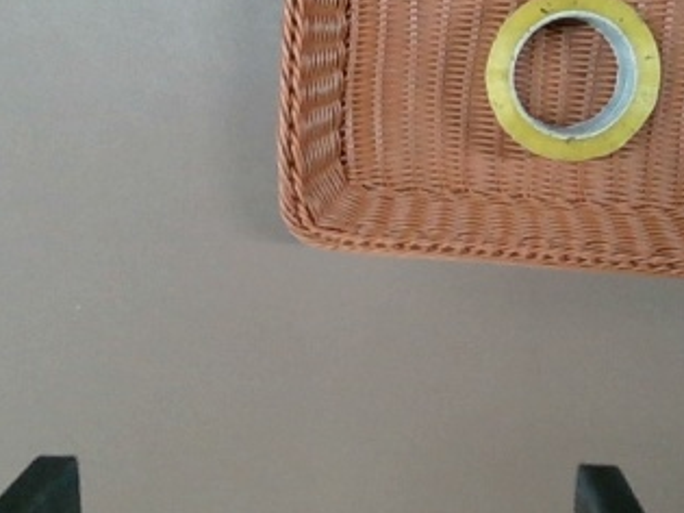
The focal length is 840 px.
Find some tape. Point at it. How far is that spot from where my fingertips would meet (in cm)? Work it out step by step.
Where the fingertips would meet: at (329, 510), depth ≈ 16.4 cm
Tape: at (500, 74), depth ≈ 55.2 cm
Forward = object depth - fingertip depth = 55.2 - 16.4 = 38.8 cm
Right of the fingertips ≈ 8.8 cm
Down from the fingertips ≈ -13.9 cm
Straight-line distance = √(forward² + right² + down²) = √(38.8² + 8.8² + (-13.9)²) = 42.1 cm
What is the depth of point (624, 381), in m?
0.64
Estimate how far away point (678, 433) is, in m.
0.64
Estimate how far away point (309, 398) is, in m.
0.65
